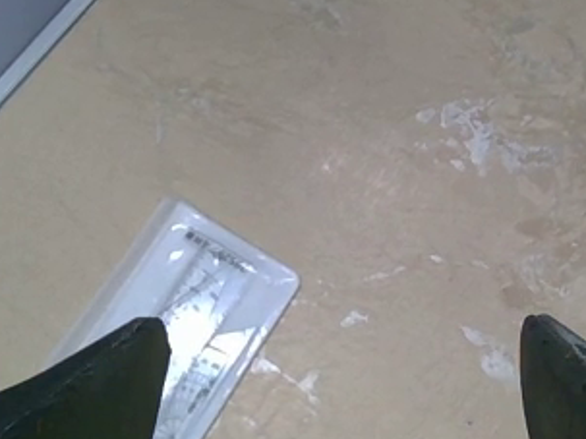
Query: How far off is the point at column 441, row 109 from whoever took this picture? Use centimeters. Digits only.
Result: 40.2
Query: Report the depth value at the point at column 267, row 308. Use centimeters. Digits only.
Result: 37.2
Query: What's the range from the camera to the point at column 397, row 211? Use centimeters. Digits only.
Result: 38.6
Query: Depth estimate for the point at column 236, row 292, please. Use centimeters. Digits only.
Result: 37.4
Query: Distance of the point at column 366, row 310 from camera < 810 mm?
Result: Yes.
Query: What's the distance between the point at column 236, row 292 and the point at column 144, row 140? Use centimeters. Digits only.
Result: 9.7
